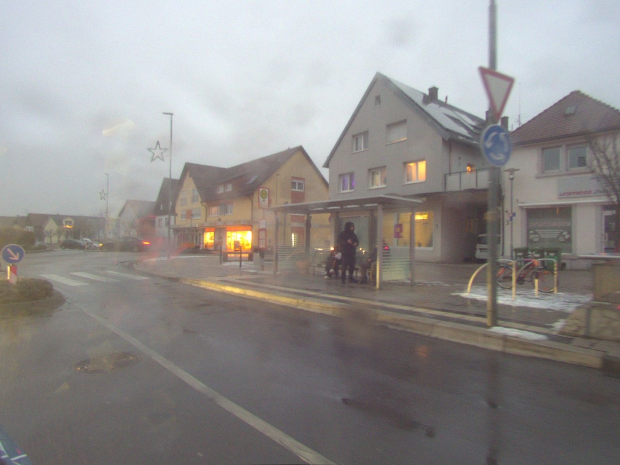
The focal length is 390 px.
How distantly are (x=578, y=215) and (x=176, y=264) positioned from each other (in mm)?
19328

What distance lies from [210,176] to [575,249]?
46.7m

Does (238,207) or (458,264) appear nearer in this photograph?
(458,264)

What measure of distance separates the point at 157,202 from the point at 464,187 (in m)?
58.5

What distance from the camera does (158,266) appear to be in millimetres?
17451

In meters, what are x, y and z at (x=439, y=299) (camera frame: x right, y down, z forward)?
(2.65, 1.34, 8.07)

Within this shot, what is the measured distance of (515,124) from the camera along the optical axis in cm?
551

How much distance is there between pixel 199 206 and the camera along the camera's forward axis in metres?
52.2

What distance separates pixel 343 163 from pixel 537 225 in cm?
1387

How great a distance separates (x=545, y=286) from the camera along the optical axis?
10008 millimetres

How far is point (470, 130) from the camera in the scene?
5852 mm

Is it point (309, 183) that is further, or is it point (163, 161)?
point (309, 183)

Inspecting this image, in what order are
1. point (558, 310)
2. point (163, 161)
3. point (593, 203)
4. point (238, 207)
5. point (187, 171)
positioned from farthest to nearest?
point (187, 171) > point (238, 207) > point (163, 161) > point (593, 203) > point (558, 310)

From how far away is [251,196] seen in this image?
137 ft

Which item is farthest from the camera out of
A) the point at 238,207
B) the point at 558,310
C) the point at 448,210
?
the point at 238,207

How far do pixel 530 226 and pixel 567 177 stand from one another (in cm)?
287

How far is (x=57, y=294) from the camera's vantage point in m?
9.05

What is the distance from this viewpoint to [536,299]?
8202 mm

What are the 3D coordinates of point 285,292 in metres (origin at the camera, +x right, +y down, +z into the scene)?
(-0.57, 1.34, 8.91)

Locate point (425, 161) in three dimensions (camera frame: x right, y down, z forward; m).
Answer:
(7.05, -4.20, 23.92)

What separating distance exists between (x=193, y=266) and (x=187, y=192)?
40908mm

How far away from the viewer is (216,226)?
149 feet

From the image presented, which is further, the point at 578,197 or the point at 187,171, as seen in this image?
the point at 187,171
